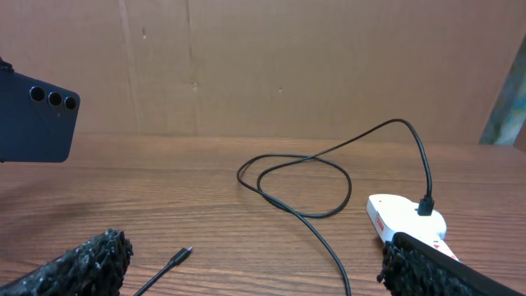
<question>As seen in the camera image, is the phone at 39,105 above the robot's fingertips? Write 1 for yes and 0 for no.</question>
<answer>1.</answer>
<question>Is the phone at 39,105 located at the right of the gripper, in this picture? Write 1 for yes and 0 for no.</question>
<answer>0</answer>
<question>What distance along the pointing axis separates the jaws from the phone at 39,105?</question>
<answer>About 163 millimeters, forward only.</answer>
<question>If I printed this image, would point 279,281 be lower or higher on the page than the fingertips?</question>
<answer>In the image, point 279,281 appears lower than the fingertips.</answer>
